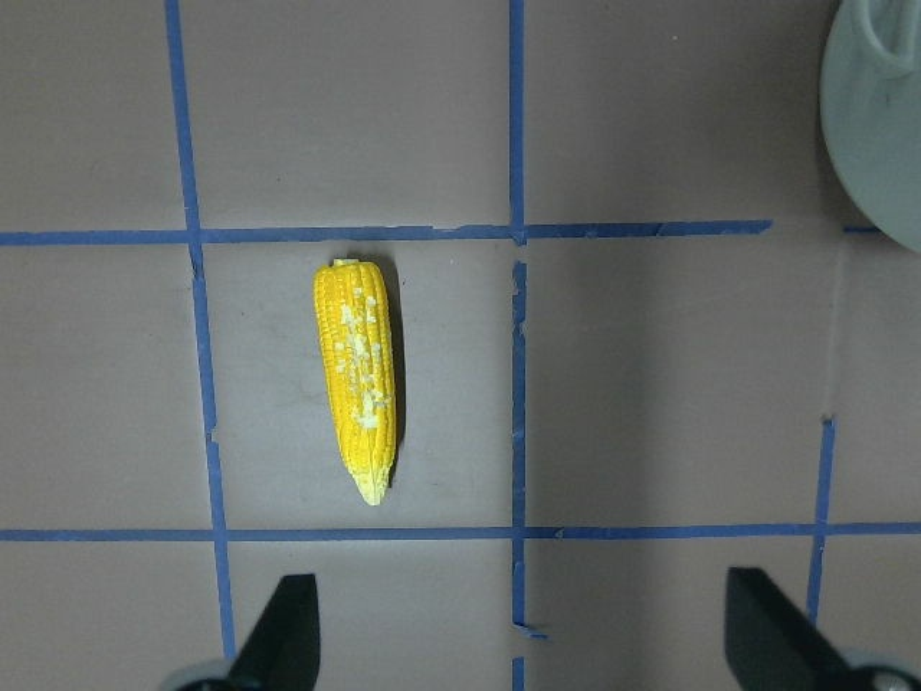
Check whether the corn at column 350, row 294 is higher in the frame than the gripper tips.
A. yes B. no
A
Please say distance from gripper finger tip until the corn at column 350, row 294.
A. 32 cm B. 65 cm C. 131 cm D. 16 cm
A
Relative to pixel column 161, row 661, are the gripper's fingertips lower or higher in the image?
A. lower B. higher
B
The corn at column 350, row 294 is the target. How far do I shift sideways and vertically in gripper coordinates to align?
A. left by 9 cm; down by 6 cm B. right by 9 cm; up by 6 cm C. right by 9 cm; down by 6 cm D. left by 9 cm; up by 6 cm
D
